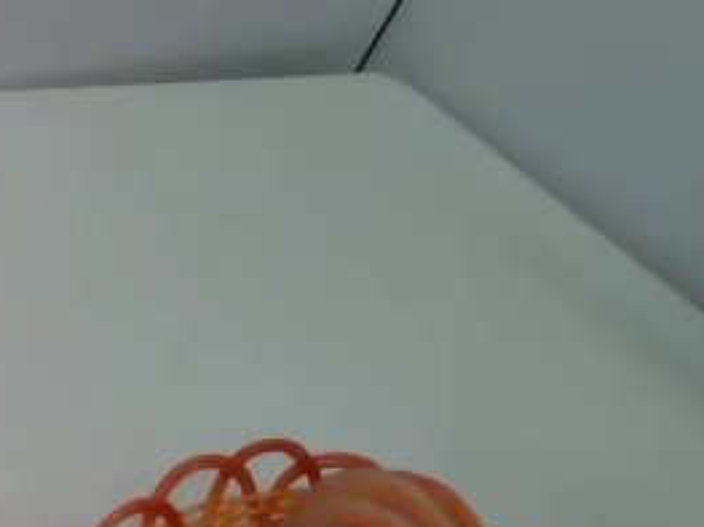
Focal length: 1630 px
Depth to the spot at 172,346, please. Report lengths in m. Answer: Roughly 0.555 meters.
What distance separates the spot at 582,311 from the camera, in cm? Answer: Roughly 78.4 centimeters.
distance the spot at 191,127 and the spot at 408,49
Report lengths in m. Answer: Roughly 0.251 meters.
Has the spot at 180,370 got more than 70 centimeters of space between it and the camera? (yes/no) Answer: No.
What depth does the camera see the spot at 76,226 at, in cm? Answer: Roughly 59.1 centimeters.
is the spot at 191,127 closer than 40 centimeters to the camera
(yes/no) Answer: No.
